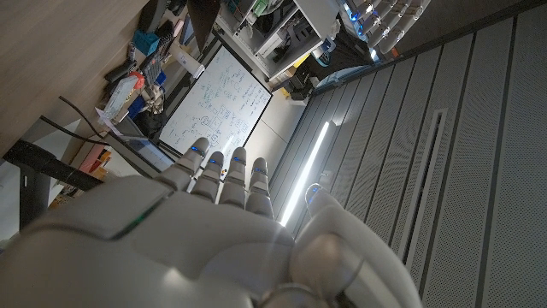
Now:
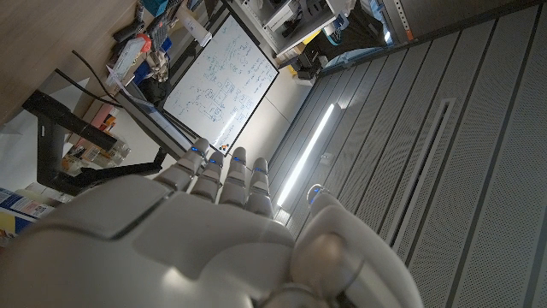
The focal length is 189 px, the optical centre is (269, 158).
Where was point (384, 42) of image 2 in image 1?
[371, 60]
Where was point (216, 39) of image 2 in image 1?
[209, 70]
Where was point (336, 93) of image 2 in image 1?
[329, 111]
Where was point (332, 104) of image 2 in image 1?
[327, 122]
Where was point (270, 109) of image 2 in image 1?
[266, 130]
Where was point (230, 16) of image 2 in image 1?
[222, 47]
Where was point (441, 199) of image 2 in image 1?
[449, 212]
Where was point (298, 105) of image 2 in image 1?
[294, 125]
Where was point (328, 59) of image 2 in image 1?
[319, 79]
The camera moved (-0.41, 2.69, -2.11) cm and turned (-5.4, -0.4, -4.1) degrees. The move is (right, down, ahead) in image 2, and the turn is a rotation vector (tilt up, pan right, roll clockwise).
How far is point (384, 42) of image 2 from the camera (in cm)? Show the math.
In image 1: (371, 60)
Lens distortion: small, but non-square pixels can throw off triangulation
Depth by eye: about 190.2 cm
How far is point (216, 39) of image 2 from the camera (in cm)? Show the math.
In image 1: (209, 70)
Lens distortion: small, but non-square pixels can throw off triangulation
Depth by eye: about 186.8 cm
